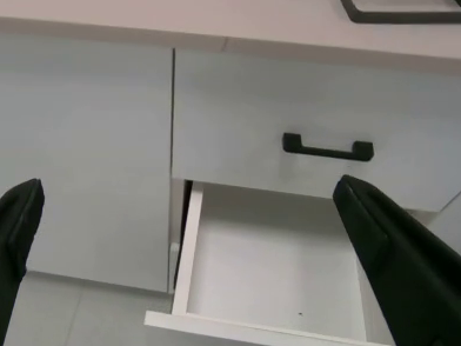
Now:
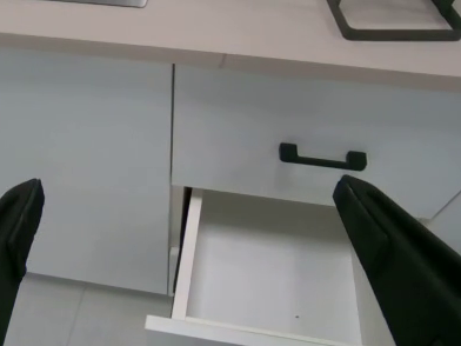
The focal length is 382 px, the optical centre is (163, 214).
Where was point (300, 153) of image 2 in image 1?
[304, 143]
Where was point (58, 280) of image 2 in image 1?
[56, 278]
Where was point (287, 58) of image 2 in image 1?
[292, 41]
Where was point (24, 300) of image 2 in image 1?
[23, 299]
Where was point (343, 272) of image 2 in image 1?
[347, 269]
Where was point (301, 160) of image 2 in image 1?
[306, 151]
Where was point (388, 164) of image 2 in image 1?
[396, 154]
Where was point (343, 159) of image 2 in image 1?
[350, 149]
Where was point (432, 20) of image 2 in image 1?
[442, 2]
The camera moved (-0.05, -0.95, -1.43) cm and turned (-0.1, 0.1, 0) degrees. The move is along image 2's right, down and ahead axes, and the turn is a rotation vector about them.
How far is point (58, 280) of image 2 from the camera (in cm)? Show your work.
Match in image 1: (56, 278)
Lens distortion: small
Without the rotation = (56, 278) rotated by (0.1, -0.1, 0) degrees = (55, 277)
Disparity in x = 55 − 58 = -3 px, too small to triangulate
Estimated depth ≈ 96.7 cm
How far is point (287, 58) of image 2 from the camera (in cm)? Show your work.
Match in image 1: (292, 41)
Lens distortion: small
Without the rotation = (292, 41) rotated by (0.1, -0.1, 0) degrees = (291, 40)
Disparity in y = 40 − 58 = -18 px
Pixels from centre = 40 − 214 = -174 px
Depth = (focal length × move down − pixels from centre × move ahead) ÷ disparity = (382 × (-0.95) − (-174) × (-1.43)) ÷ (-18) = (-362.9 − 248.82) ÷ (-18) = -611.72 ÷ (-18) = 34.0 cm
